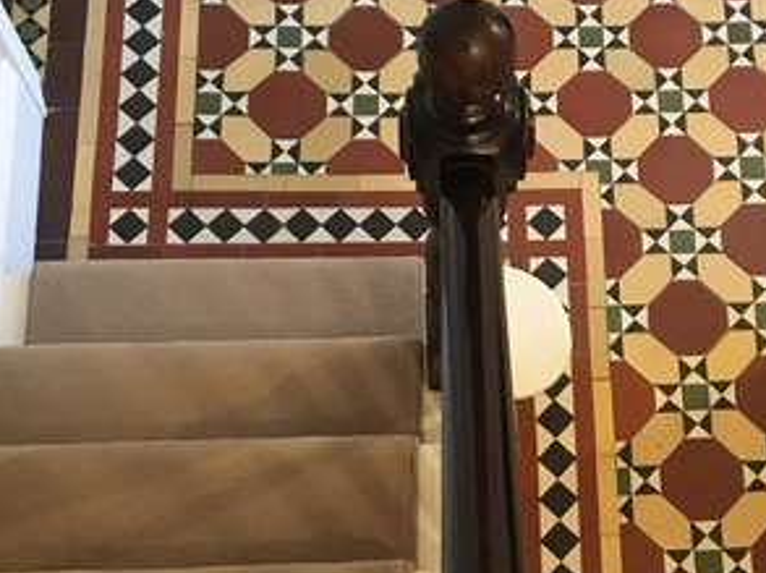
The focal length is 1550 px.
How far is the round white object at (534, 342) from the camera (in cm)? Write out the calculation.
Edges: (523, 270), (534, 399)
Physical span ~ 19.0 cm
Apparent span = sqrt((534 - 523)**2 + (399 - 270)**2) = 129 px
Distance = focal length * physical span / apparent span = 1550 * 19.0 / 129 = 228.3 cm
